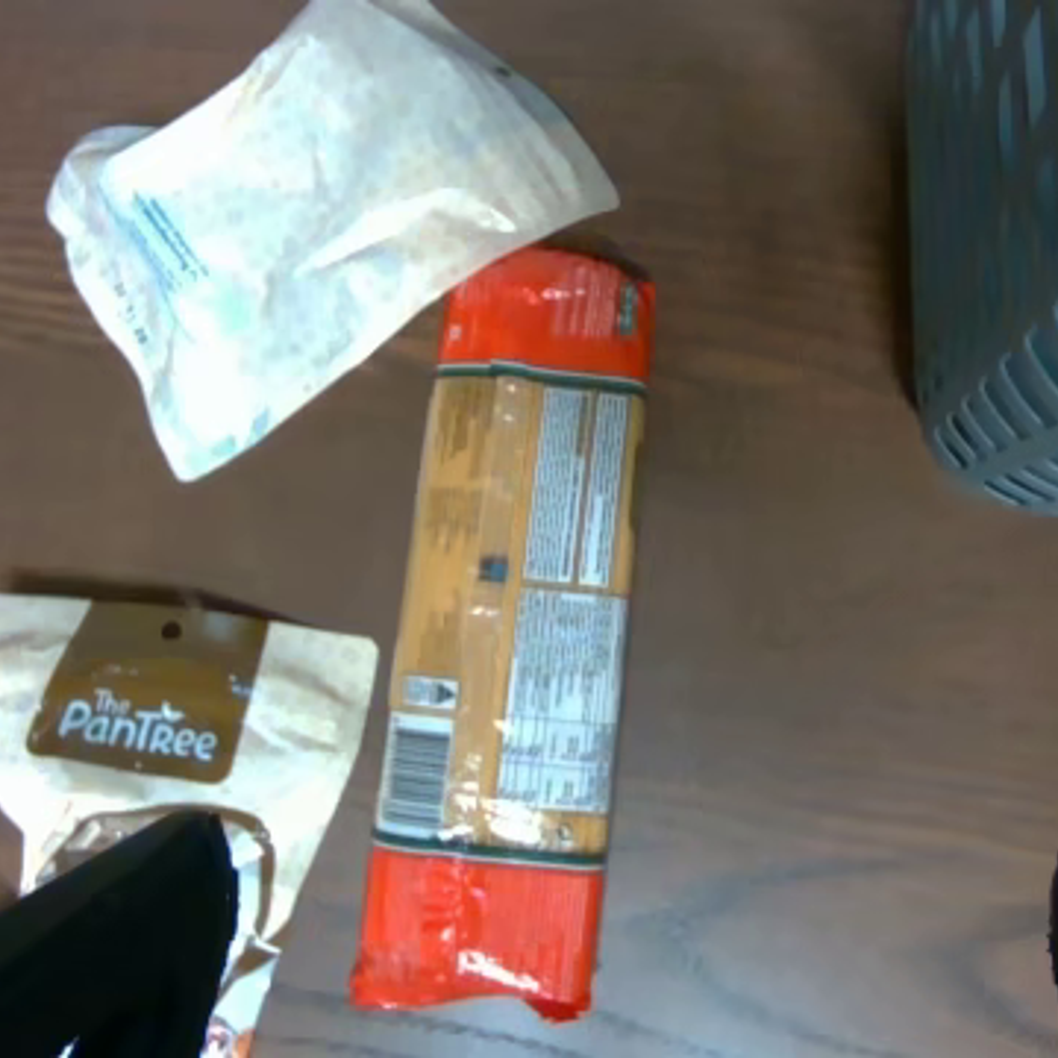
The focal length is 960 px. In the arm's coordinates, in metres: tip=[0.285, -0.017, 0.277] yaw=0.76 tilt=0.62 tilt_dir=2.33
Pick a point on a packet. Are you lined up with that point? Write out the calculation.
Packet: at (133, 709)
Going straight down, the gripper lands at: (610, 735)
Gap right in the picture: about -0.175 m
Gap up in the picture: about 0.008 m
Picture right, in the arm's axes = (cos(yaw), sin(yaw)) = (cos(0.76), sin(0.76)) = (0.725, 0.689)
Picture up, in the arm's axes = (-sin(yaw), cos(yaw)) = (-0.689, 0.725)
Move = gap right * picture right + gap up * picture up = -0.175 * (0.725, 0.689) + 0.008 * (-0.689, 0.725) = (-0.132, -0.115) m
Goal = tip + move = (0.285, -0.017) + (-0.132, -0.115) = (0.153, -0.132) m
Distance to move = sqrt((-0.132)^2 + (-0.115)^2) = 0.175 m
Lined up (within 0.02 m)? 0.175 >= 0.02, so no
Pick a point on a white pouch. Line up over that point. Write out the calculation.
White pouch: at (277, 221)
Going straight down, the gripper lands at: (610, 735)
Gap right in the picture: about -0.133 m
Gap up in the picture: about 0.195 m
Picture right, in the arm's axes = (cos(yaw), sin(yaw)) = (cos(0.76), sin(0.76)) = (0.725, 0.689)
Picture up, in the arm's axes = (-sin(yaw), cos(yaw)) = (-0.689, 0.725)
Move = gap right * picture right + gap up * picture up = -0.133 * (0.725, 0.689) + 0.195 * (-0.689, 0.725) = (-0.231, 0.050) m
Goal = tip + move = (0.285, -0.017) + (-0.231, 0.050) = (0.054, 0.033) m
Distance to move = sqrt((-0.231)^2 + 0.050^2) = 0.236 m
Lined up to begin with (within 0.02 m)? 0.236 >= 0.02, so no
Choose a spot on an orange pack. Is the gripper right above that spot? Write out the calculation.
Orange pack: at (480, 924)
Going straight down, the gripper lands at: (610, 735)
Gap right in the picture: about -0.046 m
Gap up in the picture: about -0.067 m
Picture right, in the arm's axes = (cos(yaw), sin(yaw)) = (cos(0.76), sin(0.76)) = (0.725, 0.689)
Picture up, in the arm's axes = (-sin(yaw), cos(yaw)) = (-0.689, 0.725)
Move = gap right * picture right + gap up * picture up = -0.046 * (0.725, 0.689) + (-0.067) * (-0.689, 0.725) = (0.013, -0.080) m
Goal = tip + move = (0.285, -0.017) + (0.013, -0.080) = (0.298, -0.097) m
Distance to move = sqrt(0.013^2 + (-0.080)^2) = 0.081 m
Lined up (within 0.02 m)? 0.081 >= 0.02, so no
